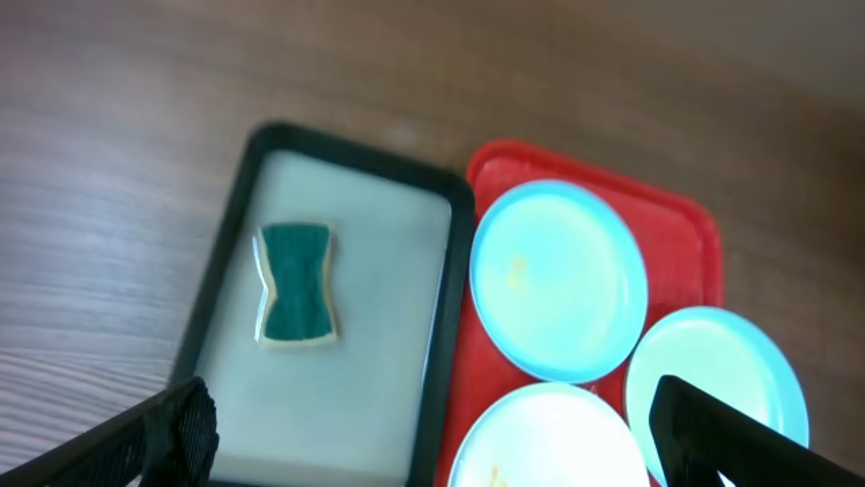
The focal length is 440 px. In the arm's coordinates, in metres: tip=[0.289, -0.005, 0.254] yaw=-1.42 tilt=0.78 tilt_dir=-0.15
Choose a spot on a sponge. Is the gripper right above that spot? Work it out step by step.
Sponge: at (292, 244)
Where the gripper would land: (334, 377)
Offset right in the image ≈ -0.040 m
Offset up in the image ≈ 0.096 m
Image right, in the arm's axes = (cos(yaw), sin(yaw)) = (cos(-1.42), sin(-1.42)) = (0.150, -0.989)
Image up, in the arm's axes = (-sin(yaw), cos(yaw)) = (0.989, 0.150)
Move = offset right × image right + offset up × image up = -0.040 × (0.150, -0.989) + 0.096 × (0.989, 0.150) = (0.089, 0.054) m
Goal = tip + move = (0.289, -0.005) + (0.089, 0.054) = (0.378, 0.049) m
Distance to move = √(0.089² + 0.054²) = 0.104 m
Lined up (within 0.02 m)? 0.104 ≥ 0.02, so no
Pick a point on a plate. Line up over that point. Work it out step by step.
Plate: at (557, 279)
Where the gripper would land: (334, 377)
Offset right in the image ≈ 0.202 m
Offset up in the image ≈ 0.091 m
Image right, in the arm's axes = (cos(yaw), sin(yaw)) = (cos(-1.42), sin(-1.42)) = (0.150, -0.989)
Image up, in the arm's axes = (-sin(yaw), cos(yaw)) = (0.989, 0.150)
Move = offset right × image right + offset up × image up = 0.202 × (0.150, -0.989) + 0.091 × (0.989, 0.150) = (0.120, -0.186) m
Goal = tip + move = (0.289, -0.005) + (0.120, -0.186) = (0.409, -0.191) m
Distance to move = √(0.120² + (-0.186)²) = 0.221 m
Lined up already (within 0.02 m)? 0.221 ≥ 0.02, so no
